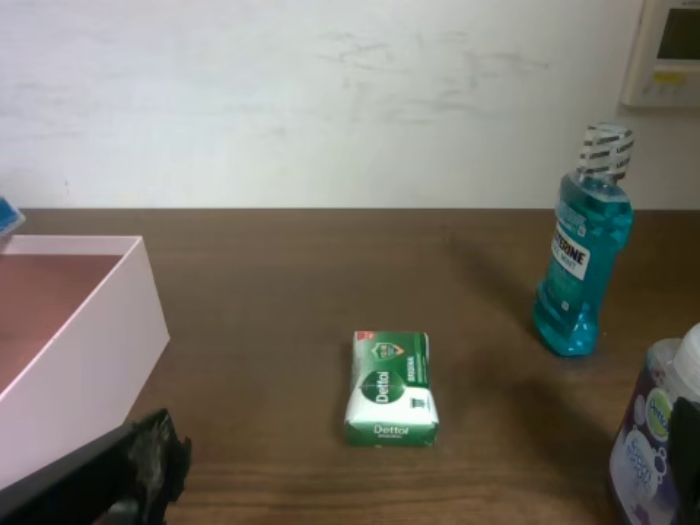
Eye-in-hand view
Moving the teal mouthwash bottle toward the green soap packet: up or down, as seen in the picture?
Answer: Down.
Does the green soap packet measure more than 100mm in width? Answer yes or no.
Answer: No.
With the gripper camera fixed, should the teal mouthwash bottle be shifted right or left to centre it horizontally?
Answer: Left.
